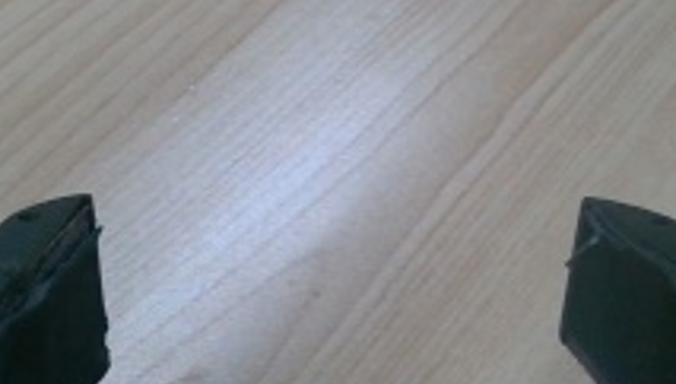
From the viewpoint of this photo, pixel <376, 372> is 151 millimeters away.
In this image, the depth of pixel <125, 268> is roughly 153 millimeters.
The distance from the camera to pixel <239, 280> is 156 millimeters.
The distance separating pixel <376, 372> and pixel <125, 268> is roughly 61 millimeters.
